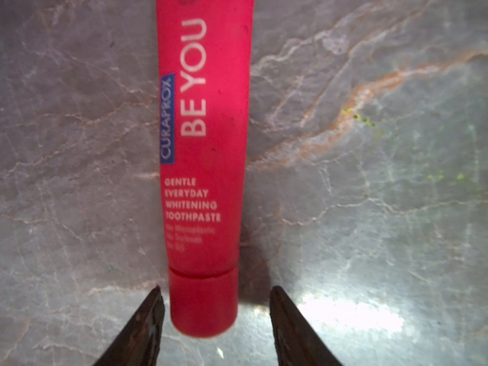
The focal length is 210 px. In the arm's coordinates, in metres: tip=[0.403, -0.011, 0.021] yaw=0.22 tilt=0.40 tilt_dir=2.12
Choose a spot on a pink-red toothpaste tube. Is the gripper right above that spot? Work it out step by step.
Pink-red toothpaste tube: at (203, 26)
Where the gripper would land: (217, 297)
Error right in the picture ≈ -0.004 m
Error up in the picture ≈ 0.103 m
Picture right, in the arm's axes = (cos(yaw), sin(yaw)) = (cos(0.22), sin(0.22)) = (0.976, 0.218)
Picture up, in the arm's axes = (-sin(yaw), cos(yaw)) = (-0.218, 0.976)
Move = error right × picture right + error up × picture up = -0.004 × (0.976, 0.218) + 0.103 × (-0.218, 0.976) = (-0.026, 0.100) m
Target = tip + move = (0.403, -0.011) + (-0.026, 0.100) = (0.377, 0.089) m
Distance to move = √((-0.026)² + 0.100²) = 0.103 m
Lined up (within 0.02 m)? 0.103 ≥ 0.02, so no
